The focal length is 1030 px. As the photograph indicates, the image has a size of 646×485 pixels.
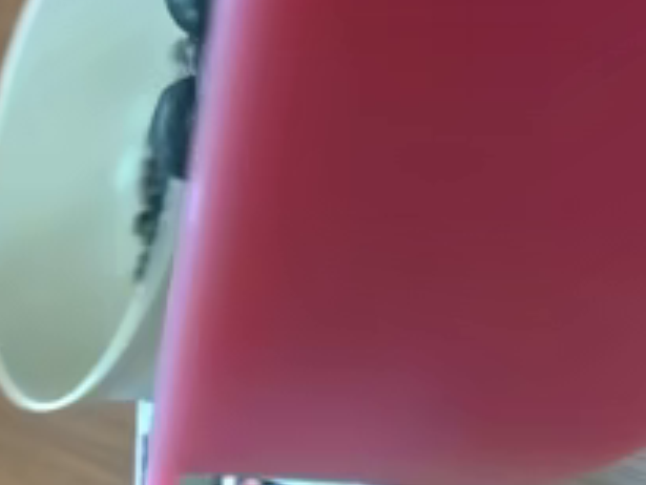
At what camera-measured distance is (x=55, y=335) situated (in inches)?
14.57

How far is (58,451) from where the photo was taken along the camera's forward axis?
0.55 meters

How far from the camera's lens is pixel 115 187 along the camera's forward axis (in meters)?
0.41

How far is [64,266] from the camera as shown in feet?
1.29

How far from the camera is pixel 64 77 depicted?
0.39m

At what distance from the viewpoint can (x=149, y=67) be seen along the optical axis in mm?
398

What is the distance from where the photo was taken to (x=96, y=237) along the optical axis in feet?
1.32

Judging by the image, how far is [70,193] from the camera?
40.3 cm

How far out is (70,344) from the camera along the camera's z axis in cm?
36.8
